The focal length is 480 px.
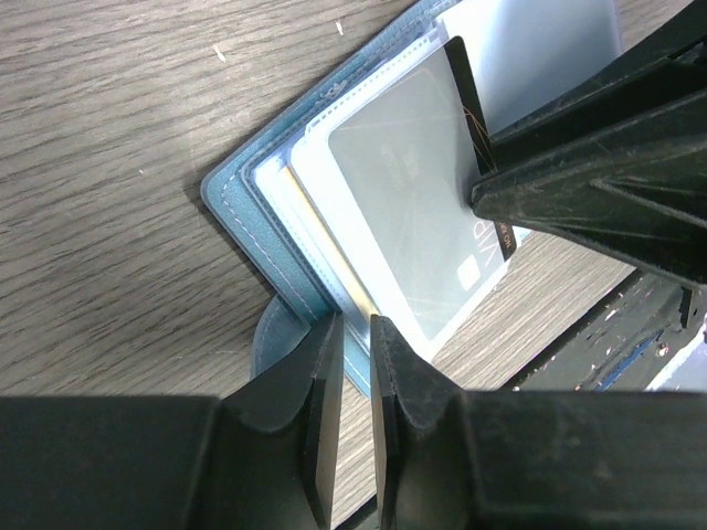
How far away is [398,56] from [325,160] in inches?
1.38

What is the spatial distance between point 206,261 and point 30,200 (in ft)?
0.13

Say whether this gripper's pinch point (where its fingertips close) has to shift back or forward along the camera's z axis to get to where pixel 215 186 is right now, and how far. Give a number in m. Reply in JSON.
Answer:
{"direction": "back", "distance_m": 0.033}

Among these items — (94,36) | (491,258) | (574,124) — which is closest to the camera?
(94,36)

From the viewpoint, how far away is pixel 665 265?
148 mm

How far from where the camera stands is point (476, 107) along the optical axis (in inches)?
5.83

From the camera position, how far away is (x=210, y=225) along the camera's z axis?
12.3 cm

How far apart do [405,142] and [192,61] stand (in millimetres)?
59

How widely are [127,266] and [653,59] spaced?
0.15 m

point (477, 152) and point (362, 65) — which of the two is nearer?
point (362, 65)

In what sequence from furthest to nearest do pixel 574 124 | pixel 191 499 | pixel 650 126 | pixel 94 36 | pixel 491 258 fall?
pixel 491 258 → pixel 574 124 → pixel 650 126 → pixel 94 36 → pixel 191 499

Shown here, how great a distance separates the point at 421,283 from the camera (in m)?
0.15

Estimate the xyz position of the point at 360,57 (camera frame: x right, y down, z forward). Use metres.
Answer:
(0.002, -0.058, 0.132)

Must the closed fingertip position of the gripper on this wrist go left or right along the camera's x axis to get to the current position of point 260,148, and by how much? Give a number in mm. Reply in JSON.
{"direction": "left", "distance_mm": 23}

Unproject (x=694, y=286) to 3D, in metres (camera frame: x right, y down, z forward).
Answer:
(0.107, 0.007, 0.146)

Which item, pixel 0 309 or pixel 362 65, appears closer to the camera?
pixel 0 309

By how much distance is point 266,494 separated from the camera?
54 millimetres

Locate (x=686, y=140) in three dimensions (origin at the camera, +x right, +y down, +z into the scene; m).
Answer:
(0.082, -0.031, 0.115)

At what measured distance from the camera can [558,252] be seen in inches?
8.96

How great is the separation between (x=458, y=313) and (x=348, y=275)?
0.175 feet

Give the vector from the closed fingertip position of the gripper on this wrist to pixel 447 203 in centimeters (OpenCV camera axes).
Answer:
(3.0, -3.8, 0.3)

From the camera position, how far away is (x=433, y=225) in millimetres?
150

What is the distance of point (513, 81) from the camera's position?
160 millimetres

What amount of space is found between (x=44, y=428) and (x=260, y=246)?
9.6 centimetres

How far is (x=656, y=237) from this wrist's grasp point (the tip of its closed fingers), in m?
0.10

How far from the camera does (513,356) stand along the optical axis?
231 mm
